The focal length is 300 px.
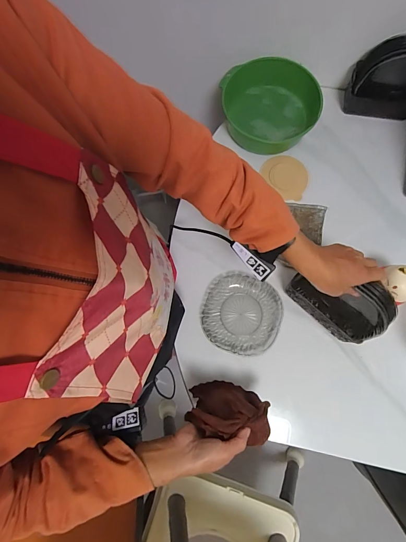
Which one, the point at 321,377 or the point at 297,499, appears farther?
the point at 297,499

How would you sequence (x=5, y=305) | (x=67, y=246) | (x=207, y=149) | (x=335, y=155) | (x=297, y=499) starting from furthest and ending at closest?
(x=297, y=499), (x=335, y=155), (x=207, y=149), (x=67, y=246), (x=5, y=305)

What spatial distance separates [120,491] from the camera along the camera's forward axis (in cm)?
34.9

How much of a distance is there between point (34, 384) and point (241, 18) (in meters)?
0.550

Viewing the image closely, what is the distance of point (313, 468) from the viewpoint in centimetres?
147.9

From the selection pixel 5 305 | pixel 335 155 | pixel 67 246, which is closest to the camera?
pixel 5 305

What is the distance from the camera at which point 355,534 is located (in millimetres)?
1434

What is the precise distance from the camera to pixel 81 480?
344 millimetres

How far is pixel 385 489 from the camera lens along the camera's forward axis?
0.664 m

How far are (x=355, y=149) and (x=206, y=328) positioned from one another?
50.7 cm

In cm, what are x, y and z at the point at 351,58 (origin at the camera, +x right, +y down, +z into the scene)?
(30.6, -43.7, 60.7)

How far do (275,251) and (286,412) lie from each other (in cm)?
34.3

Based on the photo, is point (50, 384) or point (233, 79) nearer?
point (50, 384)

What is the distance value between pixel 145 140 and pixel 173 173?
49 millimetres

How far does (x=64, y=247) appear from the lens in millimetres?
221

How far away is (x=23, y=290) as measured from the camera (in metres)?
0.204

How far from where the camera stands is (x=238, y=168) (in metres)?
0.338

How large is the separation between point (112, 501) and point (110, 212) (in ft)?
1.087

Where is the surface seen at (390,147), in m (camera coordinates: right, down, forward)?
(0.414, -0.272, 0.652)

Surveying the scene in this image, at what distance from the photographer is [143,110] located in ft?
0.920

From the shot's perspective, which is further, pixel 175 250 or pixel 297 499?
pixel 297 499

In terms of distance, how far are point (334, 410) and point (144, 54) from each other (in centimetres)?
75.0

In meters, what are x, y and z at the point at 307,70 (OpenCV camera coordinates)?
(0.218, -0.420, 0.620)
